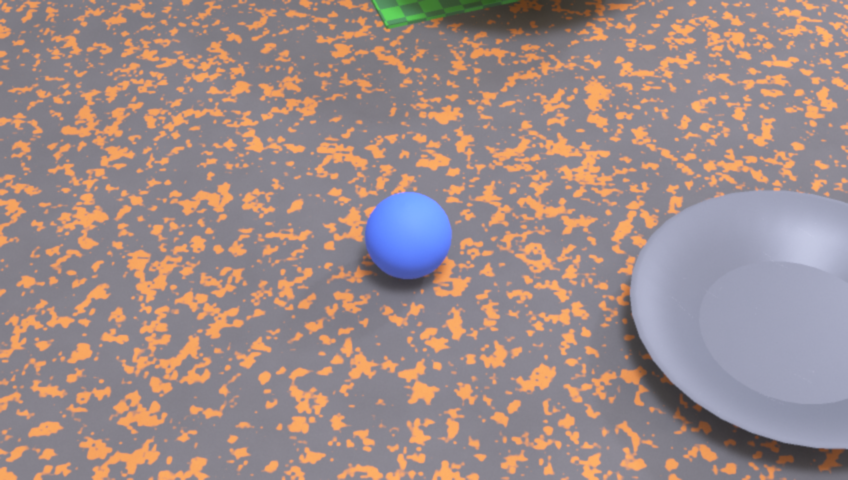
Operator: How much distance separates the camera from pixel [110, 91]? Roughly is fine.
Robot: 65 cm
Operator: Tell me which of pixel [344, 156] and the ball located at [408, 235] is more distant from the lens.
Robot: Pixel [344, 156]
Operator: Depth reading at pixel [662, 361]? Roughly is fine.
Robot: 49 cm
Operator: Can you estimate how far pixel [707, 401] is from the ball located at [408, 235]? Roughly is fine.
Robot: 15 cm
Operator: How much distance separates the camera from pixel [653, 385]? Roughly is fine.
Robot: 51 cm
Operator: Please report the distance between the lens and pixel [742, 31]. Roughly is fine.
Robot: 68 cm
